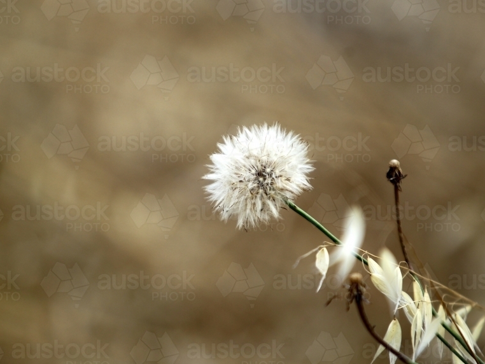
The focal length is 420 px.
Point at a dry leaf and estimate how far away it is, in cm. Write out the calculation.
Pixel: (350, 242)
Edges: (340, 279), (359, 207)
Size in the image = sqrt((359 - 340)**2 + (279 - 207)**2) = 74 px
True size ~ 2.4 cm
Depth = focal length * true size / size in the image = 420 * 2.4 / 74 = 13.6 cm
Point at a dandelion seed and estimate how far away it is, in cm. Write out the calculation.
Pixel: (257, 174)
Edges: (216, 208), (300, 139)
Size in the image = sqrt((300 - 216)**2 + (208 - 139)**2) = 109 px
True size ~ 4.0 cm
Depth = focal length * true size / size in the image = 420 * 4.0 / 109 = 15.4 cm
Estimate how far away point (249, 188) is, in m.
0.152
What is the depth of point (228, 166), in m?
0.157
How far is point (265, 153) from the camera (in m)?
0.157
